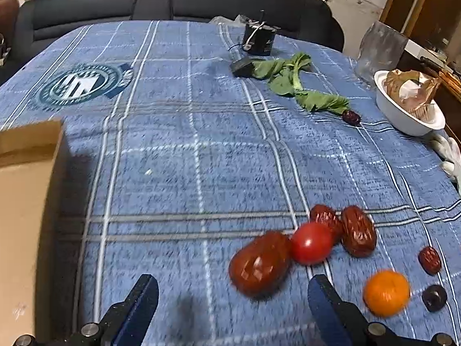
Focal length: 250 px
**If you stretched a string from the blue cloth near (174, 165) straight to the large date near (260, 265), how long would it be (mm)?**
approx. 114 mm

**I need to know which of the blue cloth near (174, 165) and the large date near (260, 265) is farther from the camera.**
the blue cloth

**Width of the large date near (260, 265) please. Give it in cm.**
approx. 3.1 cm

